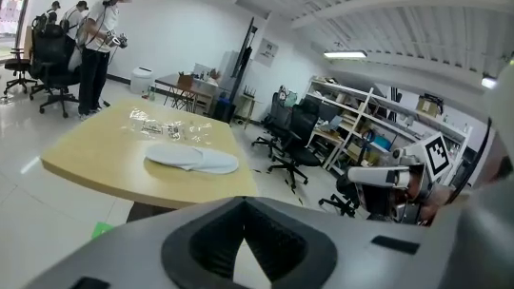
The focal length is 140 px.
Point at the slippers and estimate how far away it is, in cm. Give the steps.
Pixel: (191, 160)
Edge pixels: (144, 152), (238, 164)
Span in pixels = √((238 - 144)² + (164 - 152)²) = 95 px
Actual span ≈ 31.0 cm
Depth = focal length × actual span / span in pixels = 140 × 31.0 / 95 = 45.7 cm
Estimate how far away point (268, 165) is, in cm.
218.0
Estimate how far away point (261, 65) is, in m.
3.45
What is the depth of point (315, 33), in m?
3.15
